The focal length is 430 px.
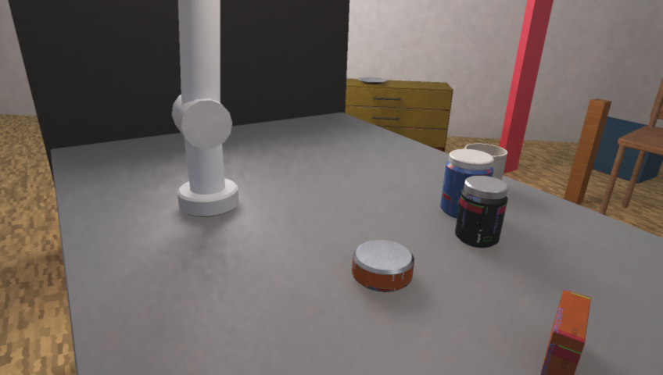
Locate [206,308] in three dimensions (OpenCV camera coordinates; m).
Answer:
(-0.154, 0.151, 0.533)

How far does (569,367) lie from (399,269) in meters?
0.213

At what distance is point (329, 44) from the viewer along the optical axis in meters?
1.367

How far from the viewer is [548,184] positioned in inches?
104.42

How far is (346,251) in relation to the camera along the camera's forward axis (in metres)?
0.665

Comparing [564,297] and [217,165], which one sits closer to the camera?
[564,297]

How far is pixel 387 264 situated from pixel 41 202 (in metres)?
2.297

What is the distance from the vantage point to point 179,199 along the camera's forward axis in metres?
0.759

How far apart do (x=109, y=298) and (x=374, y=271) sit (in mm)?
340

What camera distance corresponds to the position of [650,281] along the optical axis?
0.613 metres

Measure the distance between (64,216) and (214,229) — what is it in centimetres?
26.9

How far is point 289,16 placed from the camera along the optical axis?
126.3 cm

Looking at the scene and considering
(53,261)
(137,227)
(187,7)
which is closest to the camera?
(187,7)

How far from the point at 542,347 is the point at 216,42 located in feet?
2.027

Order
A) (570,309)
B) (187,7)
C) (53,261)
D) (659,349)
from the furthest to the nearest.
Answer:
(53,261) → (187,7) → (659,349) → (570,309)

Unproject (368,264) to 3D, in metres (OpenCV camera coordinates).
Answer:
(0.049, 0.102, 0.571)

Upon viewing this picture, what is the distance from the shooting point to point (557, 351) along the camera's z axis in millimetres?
427

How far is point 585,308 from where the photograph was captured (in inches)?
17.91

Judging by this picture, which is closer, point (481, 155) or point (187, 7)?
point (187, 7)

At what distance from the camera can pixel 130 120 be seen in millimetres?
1131

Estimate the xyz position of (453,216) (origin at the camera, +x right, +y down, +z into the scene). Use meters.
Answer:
(0.220, 0.053, 0.774)

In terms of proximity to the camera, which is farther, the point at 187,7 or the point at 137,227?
the point at 137,227

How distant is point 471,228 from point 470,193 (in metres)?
0.056
